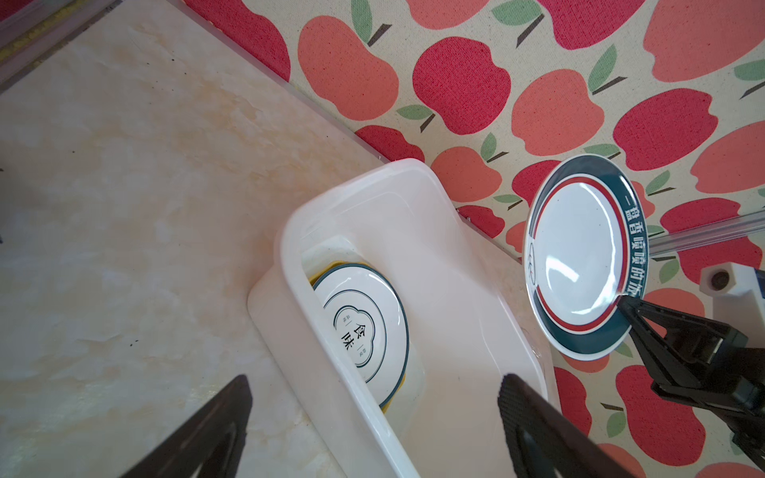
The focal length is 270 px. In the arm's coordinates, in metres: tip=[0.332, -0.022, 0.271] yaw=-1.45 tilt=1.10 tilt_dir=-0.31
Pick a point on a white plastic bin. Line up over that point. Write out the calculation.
White plastic bin: at (386, 220)
Where the gripper would land: (218, 382)
Error right in the image: about 0.150 m
Error up in the image: about 0.191 m
Image right, in the arm's axes = (cos(yaw), sin(yaw)) = (cos(-1.45), sin(-1.45)) = (0.121, -0.993)
Image up, in the arm's axes = (-sin(yaw), cos(yaw)) = (0.993, 0.121)
Move = error right * image right + error up * image up = 0.150 * (0.121, -0.993) + 0.191 * (0.993, 0.121) = (0.208, -0.126) m
New position = tip + move = (0.332, -0.022) + (0.208, -0.126) = (0.540, -0.148) m
Distance to move = sqrt(0.208^2 + (-0.126)^2) = 0.243 m
Lined up already (within 0.02 m)? 0.243 >= 0.02, so no
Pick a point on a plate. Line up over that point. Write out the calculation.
Plate: at (585, 244)
Where the gripper would land: (218, 382)
Error right in the image: about 0.236 m
Error up in the image: about 0.109 m
Image right, in the arm's axes = (cos(yaw), sin(yaw)) = (cos(-1.45), sin(-1.45)) = (0.121, -0.993)
Image up, in the arm's axes = (-sin(yaw), cos(yaw)) = (0.993, 0.121)
Move = error right * image right + error up * image up = 0.236 * (0.121, -0.993) + 0.109 * (0.993, 0.121) = (0.137, -0.221) m
New position = tip + move = (0.332, -0.022) + (0.137, -0.221) = (0.469, -0.243) m
Distance to move = sqrt(0.137^2 + (-0.221)^2) = 0.260 m
Lined up already (within 0.02 m)? 0.260 >= 0.02, so no
